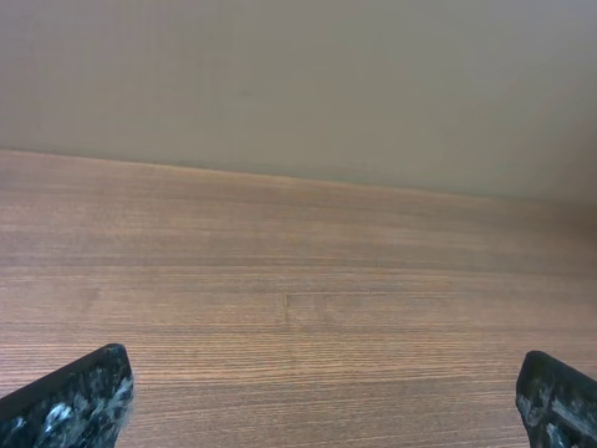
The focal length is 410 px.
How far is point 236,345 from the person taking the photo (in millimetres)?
327

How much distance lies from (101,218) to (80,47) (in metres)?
0.234

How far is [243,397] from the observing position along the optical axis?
286mm

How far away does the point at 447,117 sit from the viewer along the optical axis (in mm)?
633

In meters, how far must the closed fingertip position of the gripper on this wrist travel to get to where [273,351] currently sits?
0.242

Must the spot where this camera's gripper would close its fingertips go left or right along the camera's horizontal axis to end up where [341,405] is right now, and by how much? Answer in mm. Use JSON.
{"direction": "right", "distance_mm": 25}

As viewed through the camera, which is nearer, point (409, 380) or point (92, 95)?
point (409, 380)

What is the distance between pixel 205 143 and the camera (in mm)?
608

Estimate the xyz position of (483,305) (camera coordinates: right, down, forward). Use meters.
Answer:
(0.200, 0.088, 0.420)

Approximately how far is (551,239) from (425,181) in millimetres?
218

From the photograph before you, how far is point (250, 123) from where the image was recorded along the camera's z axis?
1.971 feet

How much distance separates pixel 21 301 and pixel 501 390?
396 mm

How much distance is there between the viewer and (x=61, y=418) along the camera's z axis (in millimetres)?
74

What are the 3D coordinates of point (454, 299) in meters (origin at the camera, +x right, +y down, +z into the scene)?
(0.169, 0.081, 0.423)

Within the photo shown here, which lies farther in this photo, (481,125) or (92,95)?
(481,125)

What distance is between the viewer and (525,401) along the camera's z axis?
89 mm

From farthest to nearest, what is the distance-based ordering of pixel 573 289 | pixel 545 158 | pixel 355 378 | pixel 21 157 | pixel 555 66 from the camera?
pixel 545 158 > pixel 555 66 > pixel 21 157 > pixel 573 289 > pixel 355 378

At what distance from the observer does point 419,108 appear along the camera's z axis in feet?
2.036

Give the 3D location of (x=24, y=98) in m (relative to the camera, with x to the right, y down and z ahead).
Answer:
(-0.354, -0.162, 0.547)

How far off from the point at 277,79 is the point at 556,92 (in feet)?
1.511

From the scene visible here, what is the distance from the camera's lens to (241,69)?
56.2cm

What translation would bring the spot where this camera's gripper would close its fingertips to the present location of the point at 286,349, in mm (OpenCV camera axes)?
(-16, 68, 235)

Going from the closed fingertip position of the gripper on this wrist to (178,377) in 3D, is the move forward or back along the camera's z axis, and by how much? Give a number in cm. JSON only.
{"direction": "forward", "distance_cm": 19.8}

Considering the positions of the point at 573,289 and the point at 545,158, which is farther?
the point at 545,158

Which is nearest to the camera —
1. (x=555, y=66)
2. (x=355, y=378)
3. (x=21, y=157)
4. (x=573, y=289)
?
(x=355, y=378)

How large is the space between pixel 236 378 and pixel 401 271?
0.759 feet

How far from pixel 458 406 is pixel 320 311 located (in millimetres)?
140
